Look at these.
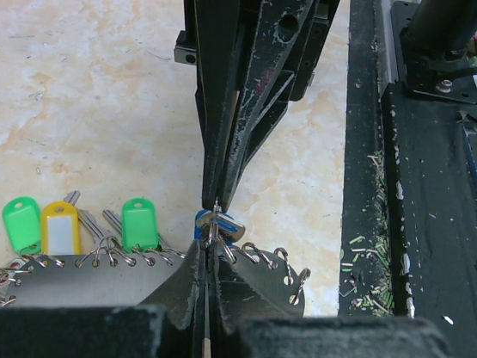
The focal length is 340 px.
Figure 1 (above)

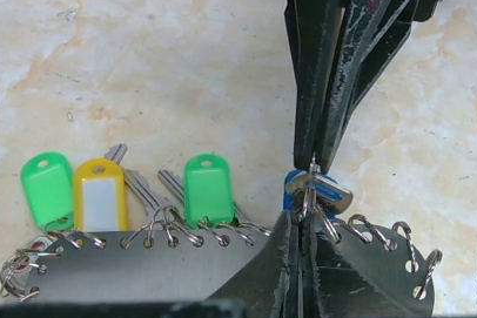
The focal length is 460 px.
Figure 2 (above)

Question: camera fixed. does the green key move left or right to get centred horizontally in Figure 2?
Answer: right

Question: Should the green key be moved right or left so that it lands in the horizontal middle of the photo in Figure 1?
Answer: right

